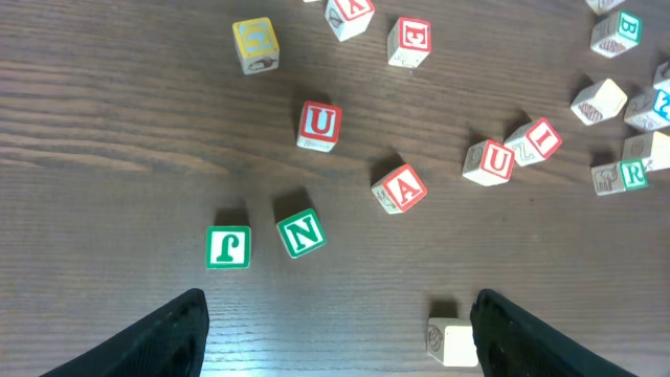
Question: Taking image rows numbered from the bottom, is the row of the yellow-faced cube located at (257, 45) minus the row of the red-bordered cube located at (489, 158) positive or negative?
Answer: positive

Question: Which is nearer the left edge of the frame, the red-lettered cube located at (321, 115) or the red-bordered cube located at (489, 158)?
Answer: the red-lettered cube

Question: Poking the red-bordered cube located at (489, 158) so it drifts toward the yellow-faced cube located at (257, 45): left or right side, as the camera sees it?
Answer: right

